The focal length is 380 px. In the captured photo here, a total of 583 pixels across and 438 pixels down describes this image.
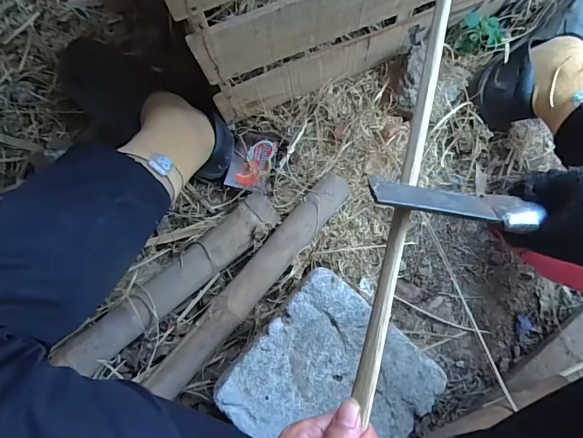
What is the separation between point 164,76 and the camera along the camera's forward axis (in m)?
0.613

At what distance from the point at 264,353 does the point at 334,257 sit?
0.611 feet

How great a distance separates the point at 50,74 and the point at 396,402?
0.685 m

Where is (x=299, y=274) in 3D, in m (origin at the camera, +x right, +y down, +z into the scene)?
(0.011, 0.077, 0.533)

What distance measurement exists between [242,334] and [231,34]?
14.82 inches

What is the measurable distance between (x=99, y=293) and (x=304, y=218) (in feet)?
0.867

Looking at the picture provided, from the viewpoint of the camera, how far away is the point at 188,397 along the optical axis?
0.533 metres

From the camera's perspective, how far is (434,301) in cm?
53.5

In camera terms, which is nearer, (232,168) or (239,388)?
(239,388)

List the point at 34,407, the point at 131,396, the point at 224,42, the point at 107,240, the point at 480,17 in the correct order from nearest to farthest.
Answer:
the point at 34,407, the point at 131,396, the point at 107,240, the point at 224,42, the point at 480,17

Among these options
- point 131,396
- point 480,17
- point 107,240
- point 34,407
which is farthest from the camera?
point 480,17

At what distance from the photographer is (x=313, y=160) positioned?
558 millimetres

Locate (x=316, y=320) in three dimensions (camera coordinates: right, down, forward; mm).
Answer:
(29, 114, 432)

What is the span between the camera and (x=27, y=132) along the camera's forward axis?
1.971 ft

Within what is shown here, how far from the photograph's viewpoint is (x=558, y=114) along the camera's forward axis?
0.459 metres

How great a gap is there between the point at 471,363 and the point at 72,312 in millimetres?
485

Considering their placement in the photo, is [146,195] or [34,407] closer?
[34,407]

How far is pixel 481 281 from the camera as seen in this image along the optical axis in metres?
0.536

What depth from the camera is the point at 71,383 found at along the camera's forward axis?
0.261 m

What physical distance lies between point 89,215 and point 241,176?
26.0cm

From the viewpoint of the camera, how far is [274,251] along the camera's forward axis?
519 millimetres

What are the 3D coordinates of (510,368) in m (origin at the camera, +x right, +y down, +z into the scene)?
(0.293, 0.200, 0.512)
